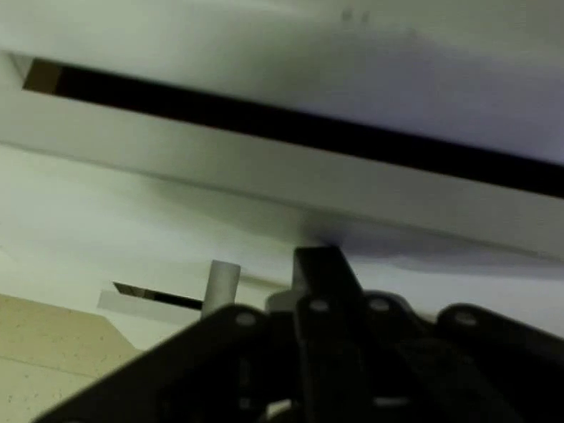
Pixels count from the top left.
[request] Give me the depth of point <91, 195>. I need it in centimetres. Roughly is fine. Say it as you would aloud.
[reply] Sixteen centimetres
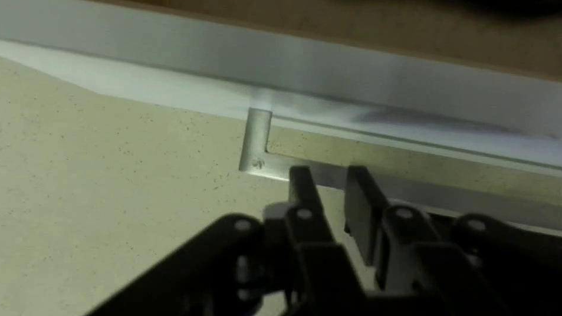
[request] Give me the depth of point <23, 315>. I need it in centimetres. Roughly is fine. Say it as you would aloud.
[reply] Eighty-eight centimetres
